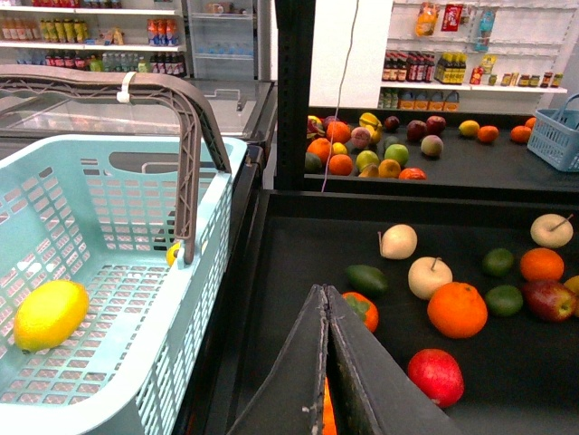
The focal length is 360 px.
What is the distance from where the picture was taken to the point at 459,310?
23.98 inches

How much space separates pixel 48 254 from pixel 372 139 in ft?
3.920

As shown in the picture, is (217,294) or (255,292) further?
(255,292)

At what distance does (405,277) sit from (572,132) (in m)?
0.991

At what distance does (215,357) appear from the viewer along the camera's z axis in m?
0.485

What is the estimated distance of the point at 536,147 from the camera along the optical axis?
1450mm

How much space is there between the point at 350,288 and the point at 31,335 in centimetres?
54.0

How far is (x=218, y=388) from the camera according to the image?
465 mm

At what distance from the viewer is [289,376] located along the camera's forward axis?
6.9 centimetres

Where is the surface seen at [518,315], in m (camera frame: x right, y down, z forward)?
(0.447, 0.184, 0.695)

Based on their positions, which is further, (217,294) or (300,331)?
(217,294)

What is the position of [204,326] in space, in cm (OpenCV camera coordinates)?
(-10.0, 12.4, 42.4)

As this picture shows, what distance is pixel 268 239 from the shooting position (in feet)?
2.865

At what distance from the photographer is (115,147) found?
0.474m

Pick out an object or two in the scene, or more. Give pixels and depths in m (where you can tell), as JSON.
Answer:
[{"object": "shelf", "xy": [298, 217]}, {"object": "lemon", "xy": [50, 314], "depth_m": 0.377}, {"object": "pale-blue basket", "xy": [136, 190], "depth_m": 0.499}]

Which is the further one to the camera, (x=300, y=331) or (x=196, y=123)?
(x=196, y=123)

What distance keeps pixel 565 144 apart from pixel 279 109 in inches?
43.91

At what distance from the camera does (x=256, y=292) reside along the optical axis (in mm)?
707
